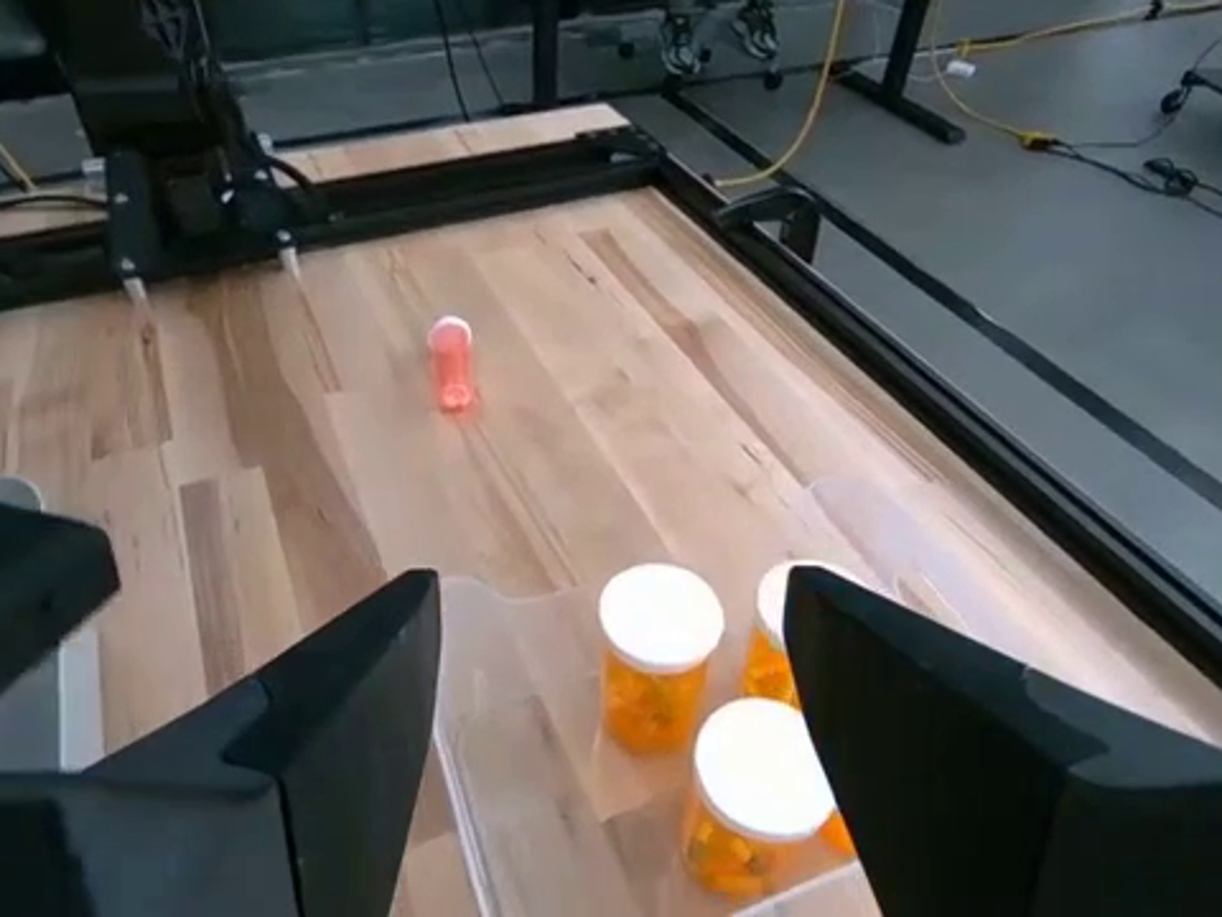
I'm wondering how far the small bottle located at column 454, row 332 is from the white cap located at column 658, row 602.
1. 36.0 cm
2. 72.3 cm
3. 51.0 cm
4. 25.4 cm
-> 4
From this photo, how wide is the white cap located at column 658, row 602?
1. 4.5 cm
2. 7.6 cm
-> 1
